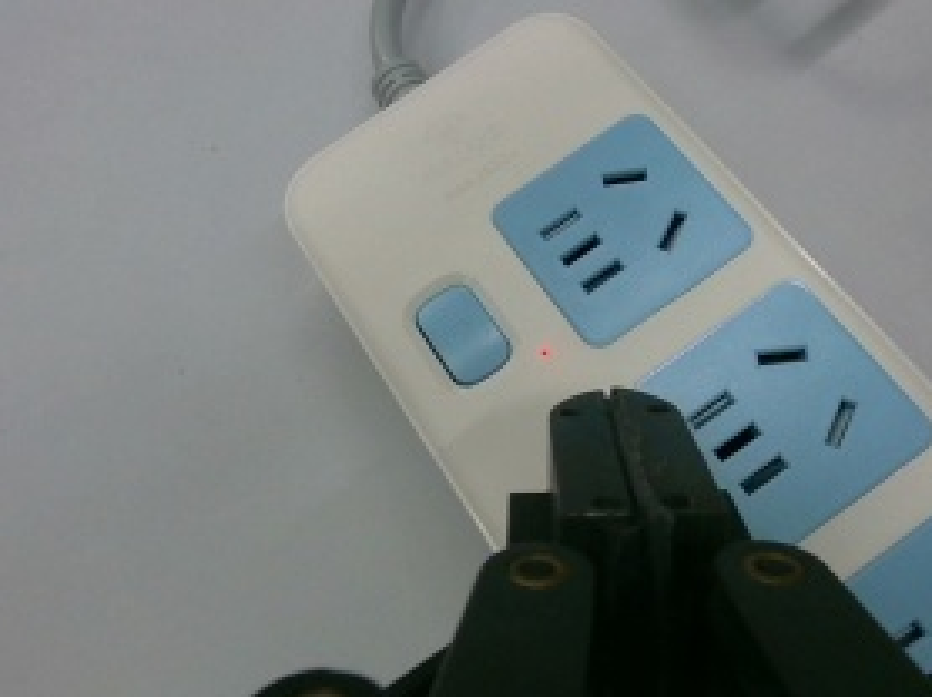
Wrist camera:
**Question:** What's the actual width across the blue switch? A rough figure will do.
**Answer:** Around 1 cm across.

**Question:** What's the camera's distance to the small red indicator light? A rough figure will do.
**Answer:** Around 12 cm.

